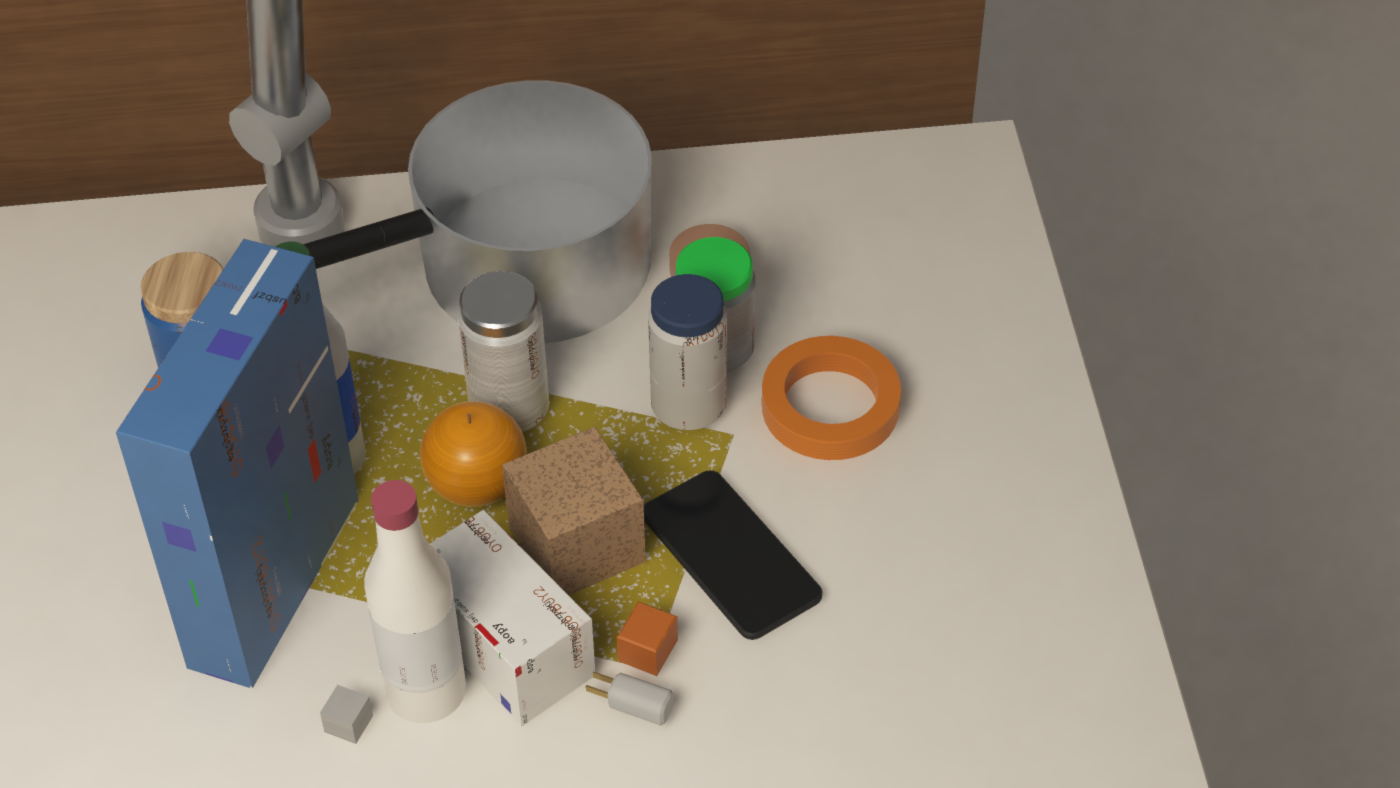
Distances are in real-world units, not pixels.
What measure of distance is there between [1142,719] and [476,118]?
2.480 feet

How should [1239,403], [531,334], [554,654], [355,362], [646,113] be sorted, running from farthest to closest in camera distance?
[1239,403]
[646,113]
[355,362]
[531,334]
[554,654]

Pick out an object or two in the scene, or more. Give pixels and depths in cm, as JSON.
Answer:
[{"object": "jar", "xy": [688, 352], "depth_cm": 186.1}]

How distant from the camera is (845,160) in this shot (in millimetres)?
2141

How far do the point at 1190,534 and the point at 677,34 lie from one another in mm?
1088

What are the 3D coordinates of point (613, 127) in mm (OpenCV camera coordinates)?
(-73, -226, 2042)

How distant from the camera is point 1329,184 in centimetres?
340.3

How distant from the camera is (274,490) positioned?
67.88 inches

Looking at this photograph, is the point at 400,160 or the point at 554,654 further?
the point at 400,160

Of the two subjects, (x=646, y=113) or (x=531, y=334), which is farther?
(x=646, y=113)

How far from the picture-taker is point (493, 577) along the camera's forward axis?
1.755 m

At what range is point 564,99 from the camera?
2.049 m

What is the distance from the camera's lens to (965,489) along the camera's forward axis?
1.901 meters

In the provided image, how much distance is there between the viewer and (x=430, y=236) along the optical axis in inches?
77.14

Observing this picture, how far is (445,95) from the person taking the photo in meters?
2.313

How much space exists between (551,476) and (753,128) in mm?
690

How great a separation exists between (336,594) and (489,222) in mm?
403

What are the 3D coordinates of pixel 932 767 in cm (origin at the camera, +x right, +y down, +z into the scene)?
(16.8, 27.0, 173.7)
